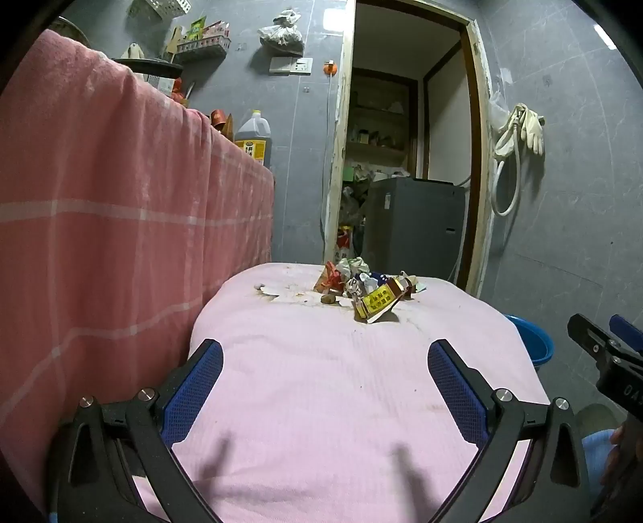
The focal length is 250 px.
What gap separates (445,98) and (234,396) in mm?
2158

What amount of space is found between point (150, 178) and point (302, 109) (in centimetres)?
82.8

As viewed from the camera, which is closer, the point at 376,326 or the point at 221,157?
the point at 376,326

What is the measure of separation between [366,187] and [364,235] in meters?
0.375

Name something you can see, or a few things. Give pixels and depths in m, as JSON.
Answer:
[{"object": "yellow wrapper", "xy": [375, 302], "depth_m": 0.275}, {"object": "pink cloth", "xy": [342, 402], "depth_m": 0.167}]

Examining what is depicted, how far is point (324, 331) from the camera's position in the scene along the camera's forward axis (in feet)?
0.846

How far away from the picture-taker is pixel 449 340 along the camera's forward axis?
0.246m

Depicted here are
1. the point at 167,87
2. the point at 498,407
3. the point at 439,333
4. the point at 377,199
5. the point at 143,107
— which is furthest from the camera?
the point at 377,199

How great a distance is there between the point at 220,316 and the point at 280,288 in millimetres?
116

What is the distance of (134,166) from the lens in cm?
14.3

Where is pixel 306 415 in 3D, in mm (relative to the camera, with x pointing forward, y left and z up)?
(151, 11, -101)

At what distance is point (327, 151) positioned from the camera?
85.0 centimetres

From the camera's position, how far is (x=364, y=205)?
5.884 feet

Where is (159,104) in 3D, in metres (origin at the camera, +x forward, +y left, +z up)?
(0.146, 0.147, 0.149)

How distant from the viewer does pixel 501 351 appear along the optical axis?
23.2 cm

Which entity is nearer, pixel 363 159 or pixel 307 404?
pixel 307 404

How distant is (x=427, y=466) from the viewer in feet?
0.347

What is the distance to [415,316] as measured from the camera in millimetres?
296
